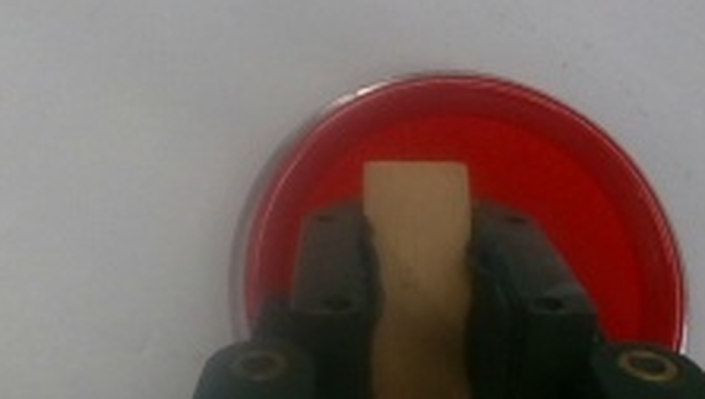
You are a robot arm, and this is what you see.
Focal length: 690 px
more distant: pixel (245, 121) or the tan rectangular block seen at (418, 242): pixel (245, 121)
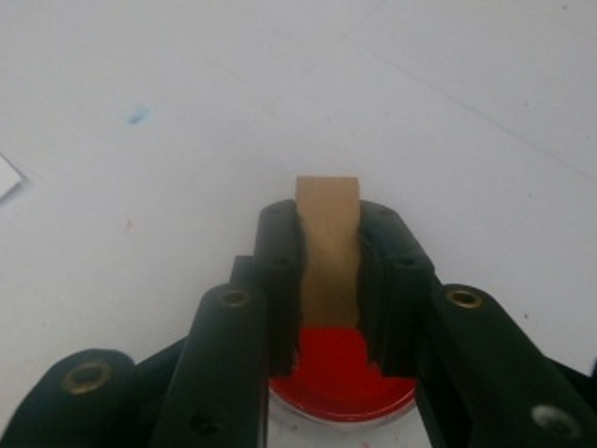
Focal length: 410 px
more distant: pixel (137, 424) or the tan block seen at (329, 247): tan block seen at (329, 247)
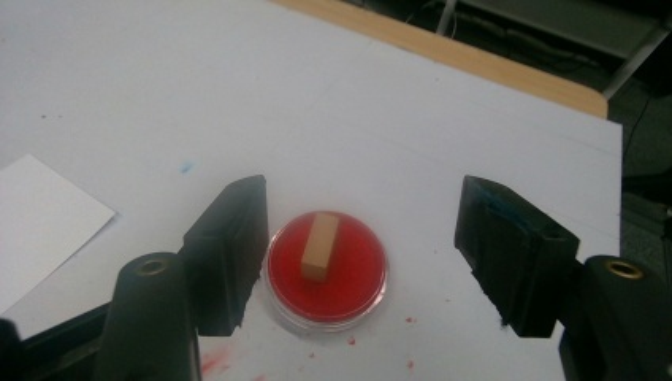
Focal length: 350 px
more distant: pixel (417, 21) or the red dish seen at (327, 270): pixel (417, 21)
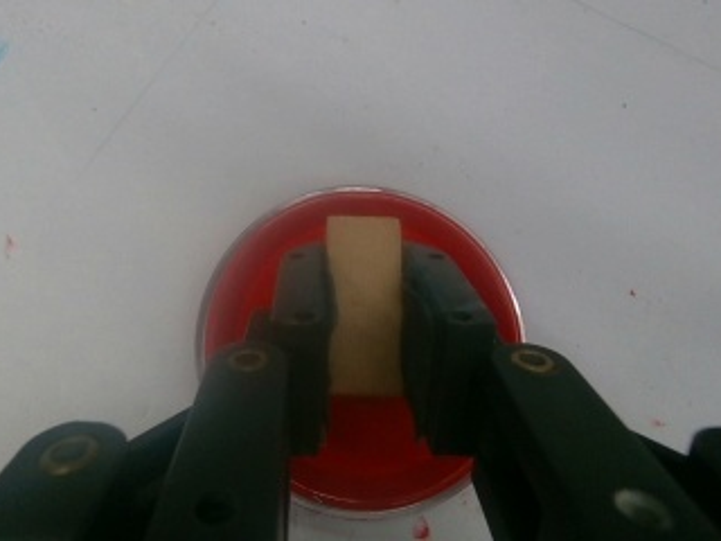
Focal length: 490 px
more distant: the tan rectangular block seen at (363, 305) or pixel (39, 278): pixel (39, 278)
